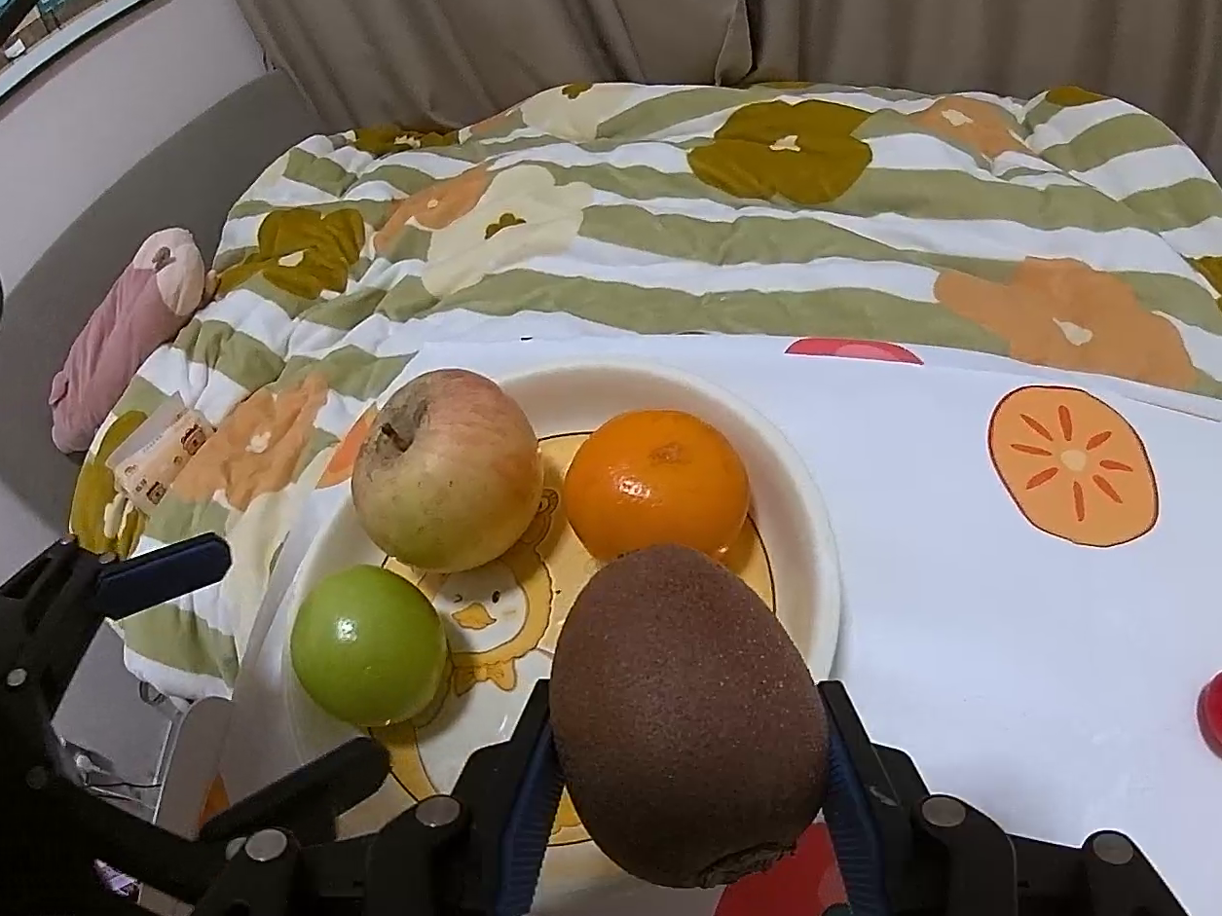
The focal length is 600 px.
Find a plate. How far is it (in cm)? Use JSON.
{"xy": [506, 609], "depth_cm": 21.1}
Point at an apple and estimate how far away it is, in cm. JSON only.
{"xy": [371, 658], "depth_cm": 16.3}
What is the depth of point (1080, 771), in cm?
15.2
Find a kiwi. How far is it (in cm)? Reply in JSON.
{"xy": [690, 728], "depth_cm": 9.1}
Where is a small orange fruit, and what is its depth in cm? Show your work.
Location: (652, 478)
Edges: (564, 489), (747, 479)
Span in the image = √((747 - 564)² + (489 - 479)²) = 183 px
Real span ≈ 5.7 cm
Depth = focal length · real span / span in the image = 600 · 5.7 / 183 = 18.7 cm
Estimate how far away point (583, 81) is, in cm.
92.2
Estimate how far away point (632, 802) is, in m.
0.090
